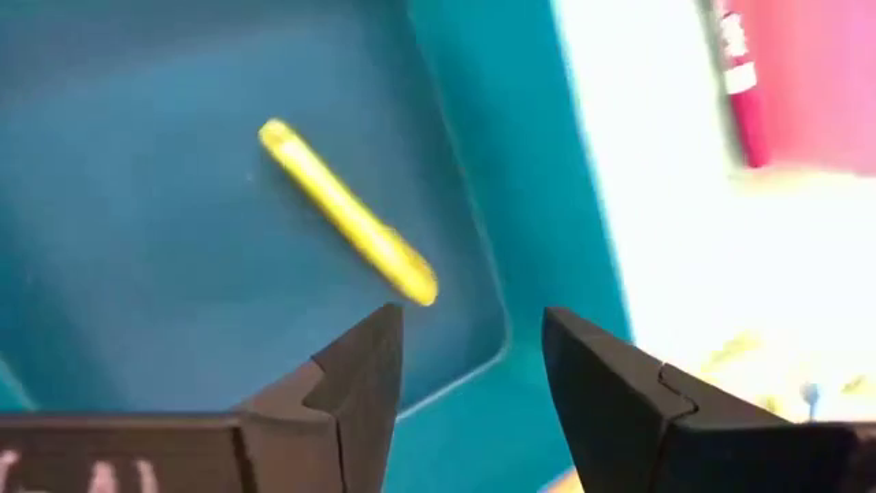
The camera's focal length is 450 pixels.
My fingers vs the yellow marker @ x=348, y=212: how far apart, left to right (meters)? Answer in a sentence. The TCP must translate sideways to align with the yellow marker @ x=348, y=212, by 0.042 m left.
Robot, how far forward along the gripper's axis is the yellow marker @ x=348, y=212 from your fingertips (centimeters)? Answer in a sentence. Along the gripper's pointing direction, the yellow marker @ x=348, y=212 lies ahead of the fingertips by 5.4 cm.
